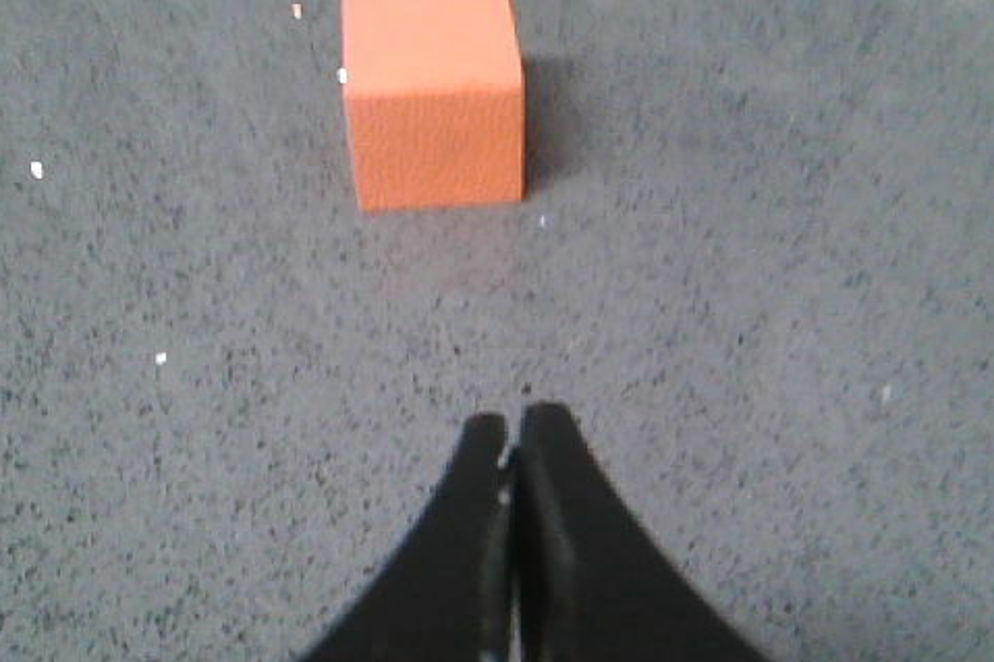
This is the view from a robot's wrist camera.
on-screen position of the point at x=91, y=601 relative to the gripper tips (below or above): below
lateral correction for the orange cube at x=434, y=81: left
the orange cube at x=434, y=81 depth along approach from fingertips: 0.227 m
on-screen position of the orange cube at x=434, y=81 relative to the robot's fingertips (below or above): above
